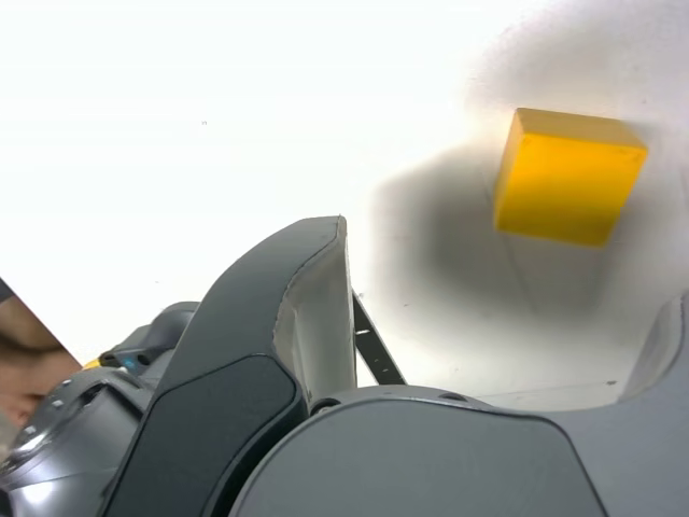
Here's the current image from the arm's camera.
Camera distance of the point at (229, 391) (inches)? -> 2.7 in
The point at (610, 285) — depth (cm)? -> 20.6 cm
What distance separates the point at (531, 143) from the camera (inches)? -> 5.7 in
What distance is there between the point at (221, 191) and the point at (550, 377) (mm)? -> 221 mm
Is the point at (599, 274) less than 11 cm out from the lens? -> No
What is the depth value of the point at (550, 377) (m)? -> 0.246 m
